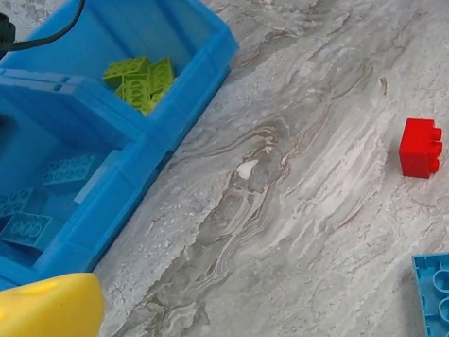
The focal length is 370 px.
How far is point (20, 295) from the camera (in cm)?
7.7
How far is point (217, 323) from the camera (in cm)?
26.6
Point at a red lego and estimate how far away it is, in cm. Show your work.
Location: (421, 148)
Endpoints: (418, 177), (422, 119)
Size in pixels = √((422 − 418)² + (177 − 119)²) = 58 px
True size ≈ 4.2 cm
Distance = focal length × true size / size in pixels = 370 × 4.2 / 58 = 26.8 cm
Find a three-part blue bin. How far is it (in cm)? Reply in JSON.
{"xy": [72, 164], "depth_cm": 41.0}
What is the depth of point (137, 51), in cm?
51.3
